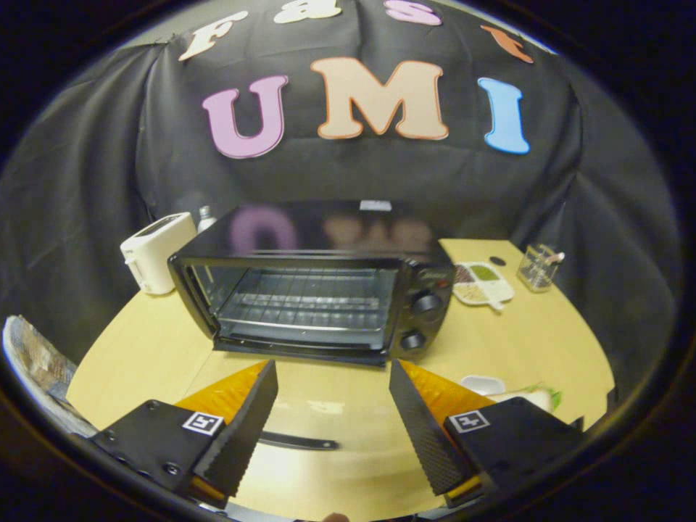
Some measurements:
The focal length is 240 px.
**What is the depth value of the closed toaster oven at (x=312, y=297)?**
0.395 m

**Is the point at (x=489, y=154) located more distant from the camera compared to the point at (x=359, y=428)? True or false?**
true

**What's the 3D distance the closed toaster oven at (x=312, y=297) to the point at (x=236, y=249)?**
0.186 m

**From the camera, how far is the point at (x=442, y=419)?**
0.069 m

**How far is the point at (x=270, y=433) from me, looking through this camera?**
0.193 m

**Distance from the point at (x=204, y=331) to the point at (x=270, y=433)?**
0.198 m

